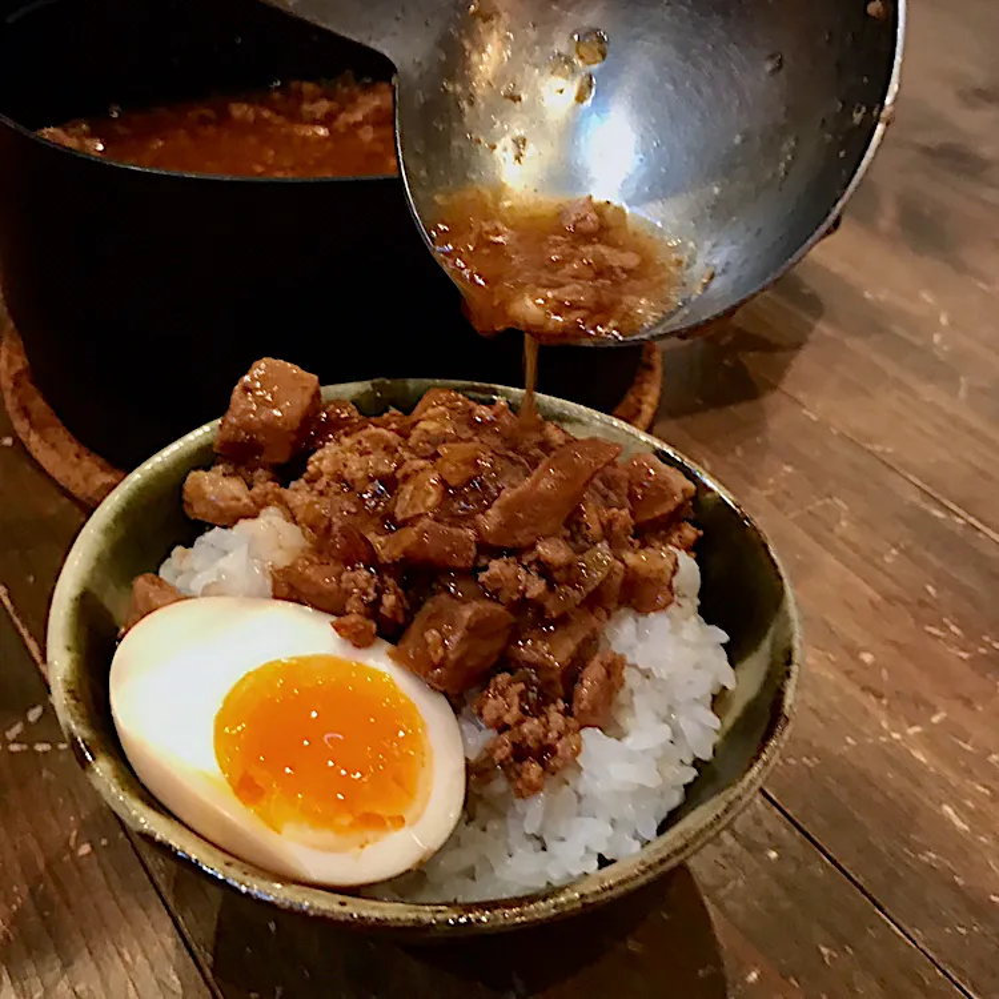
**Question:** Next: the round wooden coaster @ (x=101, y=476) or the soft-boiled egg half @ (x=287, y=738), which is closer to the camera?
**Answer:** The soft-boiled egg half is nearer.

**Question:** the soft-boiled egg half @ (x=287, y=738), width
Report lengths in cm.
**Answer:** About 3.8 cm across.

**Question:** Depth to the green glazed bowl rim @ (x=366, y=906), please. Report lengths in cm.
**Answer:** I'd estimate 24.0 cm.

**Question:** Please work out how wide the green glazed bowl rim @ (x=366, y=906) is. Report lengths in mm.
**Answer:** Something like 107 mm.

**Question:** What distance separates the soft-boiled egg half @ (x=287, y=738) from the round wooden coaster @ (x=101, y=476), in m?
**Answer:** ~0.126 m

